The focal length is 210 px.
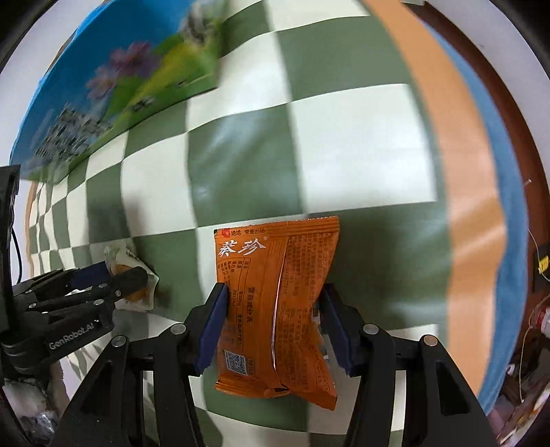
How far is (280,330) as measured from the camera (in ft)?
0.309

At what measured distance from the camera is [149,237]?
6.07 inches

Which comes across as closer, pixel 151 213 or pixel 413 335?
pixel 413 335

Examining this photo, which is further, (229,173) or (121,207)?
(121,207)

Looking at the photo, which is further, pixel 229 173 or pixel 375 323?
pixel 229 173

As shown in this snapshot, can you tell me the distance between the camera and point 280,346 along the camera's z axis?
93mm

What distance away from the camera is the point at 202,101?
13.4 centimetres

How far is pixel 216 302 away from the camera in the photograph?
0.094 m

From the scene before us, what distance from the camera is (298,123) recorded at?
116 millimetres

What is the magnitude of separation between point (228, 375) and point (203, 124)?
0.552ft

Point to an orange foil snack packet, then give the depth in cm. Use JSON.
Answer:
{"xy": [275, 303], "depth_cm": 9.7}

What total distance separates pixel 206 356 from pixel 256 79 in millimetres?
167

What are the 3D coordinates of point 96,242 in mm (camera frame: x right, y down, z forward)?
(-202, 11, 179)

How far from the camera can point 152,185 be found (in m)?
0.150

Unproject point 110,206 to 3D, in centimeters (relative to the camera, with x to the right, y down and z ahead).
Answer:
(-16.5, -2.7, 16.7)

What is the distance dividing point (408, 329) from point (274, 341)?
0.257 ft

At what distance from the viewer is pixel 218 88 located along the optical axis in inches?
5.09

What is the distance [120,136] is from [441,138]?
273 millimetres
